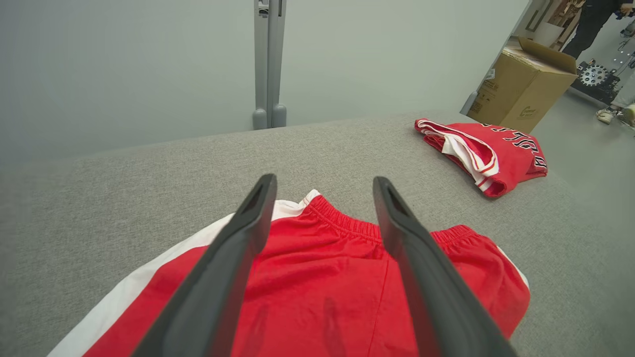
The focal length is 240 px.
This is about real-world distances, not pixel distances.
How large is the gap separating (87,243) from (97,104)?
0.365 meters

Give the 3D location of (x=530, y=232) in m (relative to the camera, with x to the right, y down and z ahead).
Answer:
(0.255, 0.074, 0.280)

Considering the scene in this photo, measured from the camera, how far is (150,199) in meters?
0.222

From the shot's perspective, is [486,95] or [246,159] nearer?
[246,159]

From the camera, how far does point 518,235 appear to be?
27.4 centimetres

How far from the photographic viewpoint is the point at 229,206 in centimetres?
23.1

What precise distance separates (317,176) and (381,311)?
149 millimetres

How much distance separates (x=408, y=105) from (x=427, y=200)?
0.681 metres

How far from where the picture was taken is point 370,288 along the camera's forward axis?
0.190m

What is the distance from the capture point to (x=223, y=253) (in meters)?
0.070

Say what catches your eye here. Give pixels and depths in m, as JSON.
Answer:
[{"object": "cardboard box", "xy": [520, 94], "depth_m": 0.851}, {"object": "shorts", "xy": [322, 277], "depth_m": 0.191}]

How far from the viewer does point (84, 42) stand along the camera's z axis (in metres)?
0.353

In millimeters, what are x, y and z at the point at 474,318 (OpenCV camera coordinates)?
(38, 35, 56)

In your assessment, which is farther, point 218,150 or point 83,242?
point 218,150

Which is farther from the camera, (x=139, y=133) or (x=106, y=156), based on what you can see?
(x=139, y=133)

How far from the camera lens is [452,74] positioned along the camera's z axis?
85.7cm

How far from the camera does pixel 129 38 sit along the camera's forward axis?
0.387 metres

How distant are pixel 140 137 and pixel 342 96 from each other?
0.523 m
